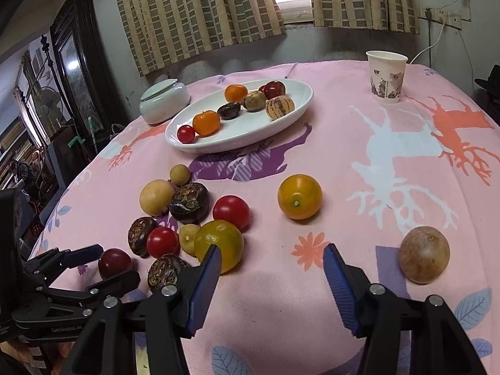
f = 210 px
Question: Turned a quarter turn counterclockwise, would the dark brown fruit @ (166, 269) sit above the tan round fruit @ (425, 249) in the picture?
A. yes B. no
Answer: B

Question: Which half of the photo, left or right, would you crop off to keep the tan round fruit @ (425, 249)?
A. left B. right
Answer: A

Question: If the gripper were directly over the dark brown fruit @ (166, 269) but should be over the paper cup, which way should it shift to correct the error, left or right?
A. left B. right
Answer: B

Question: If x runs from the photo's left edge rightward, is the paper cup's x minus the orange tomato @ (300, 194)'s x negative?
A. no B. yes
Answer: A

